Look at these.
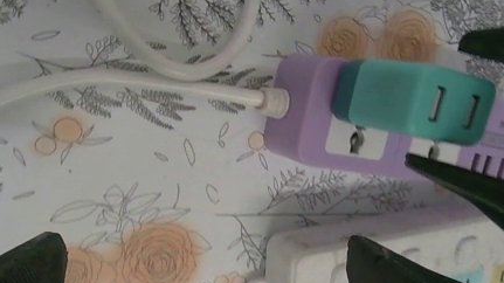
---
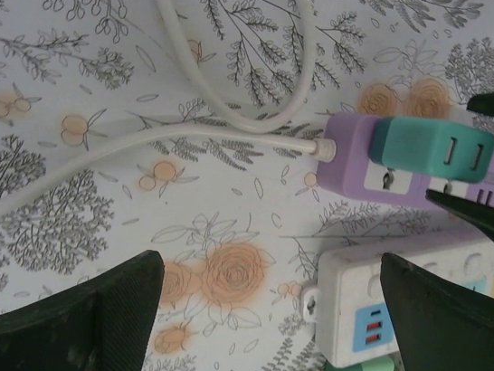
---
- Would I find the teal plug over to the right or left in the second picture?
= right
